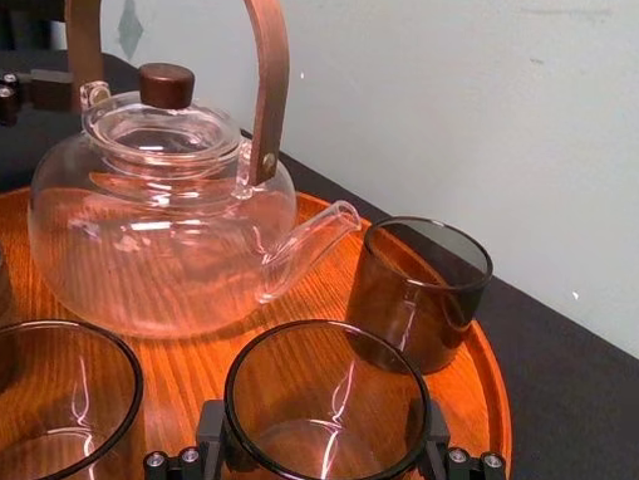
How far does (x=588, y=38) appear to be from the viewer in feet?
0.986

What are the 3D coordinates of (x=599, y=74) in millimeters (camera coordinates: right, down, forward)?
(165, -97, 301)

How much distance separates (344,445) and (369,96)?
31.2 centimetres

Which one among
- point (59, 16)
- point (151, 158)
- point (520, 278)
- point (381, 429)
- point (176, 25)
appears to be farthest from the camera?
point (176, 25)

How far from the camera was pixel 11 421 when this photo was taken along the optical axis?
18.0 cm

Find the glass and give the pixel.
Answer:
[325,397]

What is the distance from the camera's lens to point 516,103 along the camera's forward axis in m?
0.339

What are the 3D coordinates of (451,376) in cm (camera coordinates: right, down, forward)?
(7.0, 7.3, 26.2)

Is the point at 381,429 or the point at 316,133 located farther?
the point at 316,133

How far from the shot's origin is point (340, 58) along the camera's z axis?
17.27 inches

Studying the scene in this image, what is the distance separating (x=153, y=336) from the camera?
0.239 metres

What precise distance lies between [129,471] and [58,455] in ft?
0.196

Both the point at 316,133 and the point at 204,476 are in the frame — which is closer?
the point at 204,476

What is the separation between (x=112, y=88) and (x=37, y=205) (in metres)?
0.420

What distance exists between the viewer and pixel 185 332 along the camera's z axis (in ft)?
0.791

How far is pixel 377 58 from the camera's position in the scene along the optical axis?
41.1 centimetres

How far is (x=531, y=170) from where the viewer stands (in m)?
0.343

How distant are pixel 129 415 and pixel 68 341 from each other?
0.048 meters
